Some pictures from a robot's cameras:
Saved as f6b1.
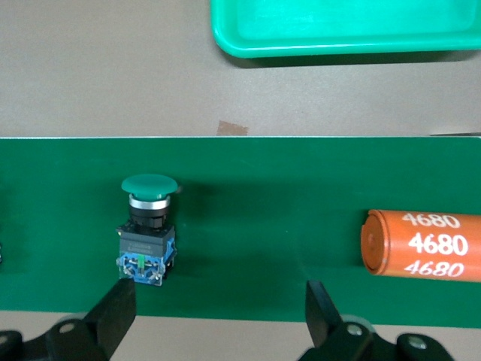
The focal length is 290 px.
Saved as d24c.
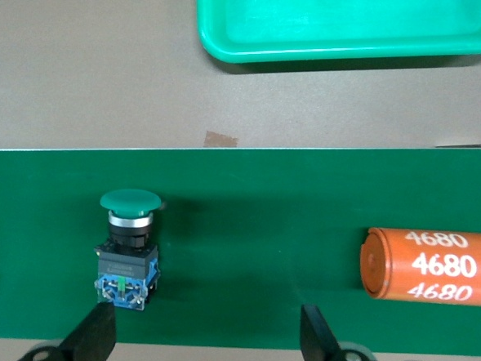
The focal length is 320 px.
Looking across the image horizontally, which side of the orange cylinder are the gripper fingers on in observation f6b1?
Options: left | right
left
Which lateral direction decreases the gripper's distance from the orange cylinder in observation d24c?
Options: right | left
right
